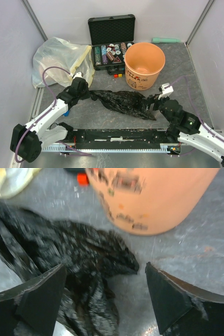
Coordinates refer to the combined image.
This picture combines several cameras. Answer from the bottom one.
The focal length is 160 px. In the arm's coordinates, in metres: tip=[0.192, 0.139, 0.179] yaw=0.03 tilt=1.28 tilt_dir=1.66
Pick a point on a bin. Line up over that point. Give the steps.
Bin: at (157, 194)
Going straight down, the gripper lands at: (122, 290)
Offset right in the picture: about 0.062 m
Offset up in the picture: about 0.100 m
Picture right, in the arm's axes = (cos(yaw), sin(yaw)) = (cos(0.03), sin(0.03)) = (1.000, 0.030)
Picture up, in the arm's axes = (-sin(yaw), cos(yaw)) = (-0.030, 1.000)
Move = offset right * picture right + offset up * picture up = 0.062 * (1.000, 0.030) + 0.100 * (-0.030, 1.000) = (0.059, 0.102) m
Target = tip + move = (0.192, 0.139) + (0.059, 0.102) = (0.251, 0.241) m
Distance to move = sqrt(0.059^2 + 0.102^2) = 0.118 m
Lined up before the move (within 0.02 m)? 0.118 >= 0.02, so no
